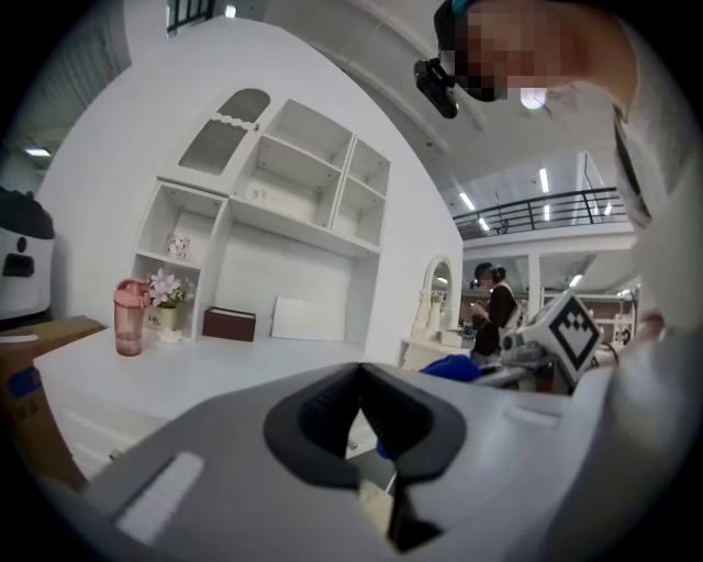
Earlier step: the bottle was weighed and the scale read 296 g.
1. quick q: point column 465, row 187 farther from cam than point column 499, row 325?
yes
2. So how far away from us is point column 500, row 225 in this picture (centimetres)? No need to be exact. Say it as you would aloud.
three hundred fifty-three centimetres
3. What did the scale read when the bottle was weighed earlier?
296 g
4. What's the depth of point column 358, row 172 in this frame (centimetres)? No need to be exact. Say it as you would aloud.
one hundred five centimetres
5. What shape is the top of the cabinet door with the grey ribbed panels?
The top of the door's panel is rounded like an arch.
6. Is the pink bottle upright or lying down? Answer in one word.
Upright
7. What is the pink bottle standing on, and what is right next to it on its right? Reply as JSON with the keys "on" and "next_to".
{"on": "white desk", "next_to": "potted flowers"}
8. i need the depth for the spot @ column 450, row 368
Give it in centimetres. No need to be exact. Say it as you would aloud.
fourteen centimetres
